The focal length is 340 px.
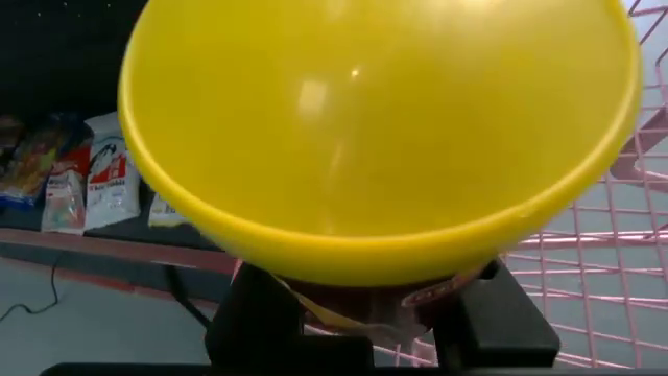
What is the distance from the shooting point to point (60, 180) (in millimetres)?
653

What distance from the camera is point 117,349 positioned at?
3.511ft

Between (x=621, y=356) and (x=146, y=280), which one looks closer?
(x=621, y=356)

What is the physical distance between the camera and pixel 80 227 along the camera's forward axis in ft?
2.054

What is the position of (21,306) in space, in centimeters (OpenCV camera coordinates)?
(-120.9, 46.2, 133.6)

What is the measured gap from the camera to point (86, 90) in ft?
2.363

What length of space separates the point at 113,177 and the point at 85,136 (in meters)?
0.234

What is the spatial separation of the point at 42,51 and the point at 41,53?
0.44 inches

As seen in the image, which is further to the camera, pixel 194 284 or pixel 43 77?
pixel 194 284

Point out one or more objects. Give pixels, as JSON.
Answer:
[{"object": "yellow lid", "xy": [377, 124]}]

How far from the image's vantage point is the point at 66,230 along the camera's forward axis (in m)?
0.636

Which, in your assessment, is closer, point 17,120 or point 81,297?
point 17,120

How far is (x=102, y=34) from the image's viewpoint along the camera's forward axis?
1.834ft

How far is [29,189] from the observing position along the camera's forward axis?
0.711 m

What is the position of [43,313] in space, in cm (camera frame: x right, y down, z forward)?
(-107.3, 46.8, 127.3)

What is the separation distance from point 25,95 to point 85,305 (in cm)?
76.3

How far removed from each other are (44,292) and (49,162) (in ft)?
2.960

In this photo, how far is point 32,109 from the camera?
2.787 ft
